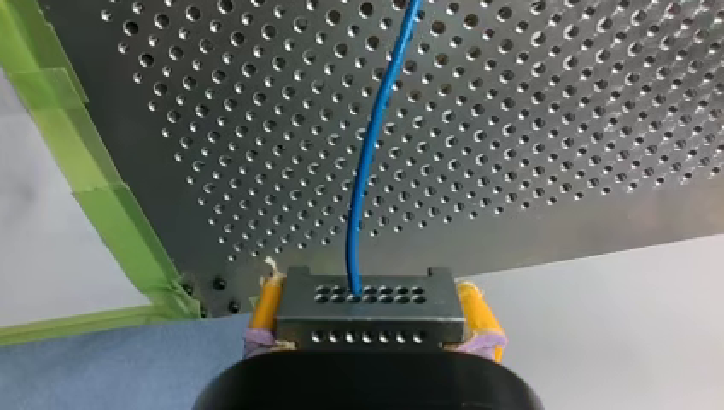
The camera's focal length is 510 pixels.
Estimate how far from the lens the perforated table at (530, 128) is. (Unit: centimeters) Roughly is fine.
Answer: Approximately 36 centimeters
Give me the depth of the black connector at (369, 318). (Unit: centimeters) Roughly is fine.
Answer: Approximately 11 centimeters
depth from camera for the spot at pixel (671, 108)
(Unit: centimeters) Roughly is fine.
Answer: Approximately 35 centimeters
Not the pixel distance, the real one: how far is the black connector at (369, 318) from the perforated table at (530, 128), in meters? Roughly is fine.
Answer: Approximately 0.29 meters
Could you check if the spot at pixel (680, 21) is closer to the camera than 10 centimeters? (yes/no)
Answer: No
